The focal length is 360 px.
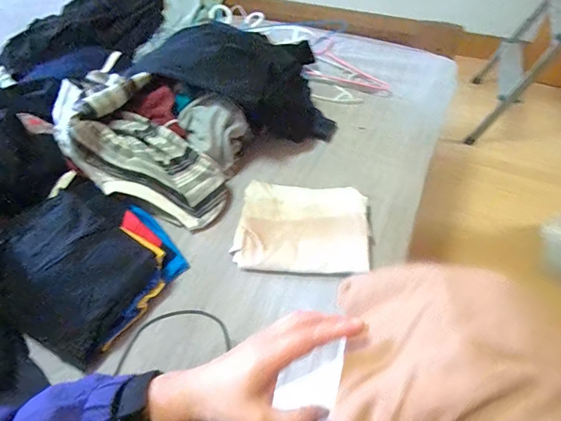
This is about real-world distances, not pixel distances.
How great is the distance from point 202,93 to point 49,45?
1.963ft

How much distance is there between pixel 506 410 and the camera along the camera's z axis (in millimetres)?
209

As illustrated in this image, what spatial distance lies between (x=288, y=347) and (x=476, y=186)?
1.192 metres

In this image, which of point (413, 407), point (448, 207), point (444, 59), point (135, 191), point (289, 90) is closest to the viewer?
point (413, 407)

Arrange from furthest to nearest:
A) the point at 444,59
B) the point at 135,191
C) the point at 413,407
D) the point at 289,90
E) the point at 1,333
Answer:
the point at 444,59
the point at 289,90
the point at 135,191
the point at 1,333
the point at 413,407

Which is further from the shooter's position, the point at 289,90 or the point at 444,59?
the point at 444,59

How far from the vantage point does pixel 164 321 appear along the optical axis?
60.0cm

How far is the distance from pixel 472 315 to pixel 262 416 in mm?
167

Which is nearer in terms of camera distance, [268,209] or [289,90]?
[268,209]

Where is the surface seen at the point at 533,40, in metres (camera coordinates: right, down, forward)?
(0.944, -0.634, 1.338)

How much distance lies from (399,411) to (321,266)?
0.441 m

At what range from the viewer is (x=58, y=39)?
1.021 m

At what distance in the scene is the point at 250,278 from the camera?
657 mm

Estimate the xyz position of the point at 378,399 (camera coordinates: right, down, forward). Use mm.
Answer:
(62, 120, 226)

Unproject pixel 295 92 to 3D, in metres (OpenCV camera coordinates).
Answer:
(0.036, -0.280, 0.848)

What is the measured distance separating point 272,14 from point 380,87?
1.355 feet

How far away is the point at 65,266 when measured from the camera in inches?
23.29

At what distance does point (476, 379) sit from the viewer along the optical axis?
8.51 inches

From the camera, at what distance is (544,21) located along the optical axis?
4.253ft

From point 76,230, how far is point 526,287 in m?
1.138

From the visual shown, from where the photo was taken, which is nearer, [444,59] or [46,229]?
[46,229]

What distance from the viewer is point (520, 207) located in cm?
116.2

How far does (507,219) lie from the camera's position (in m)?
1.149
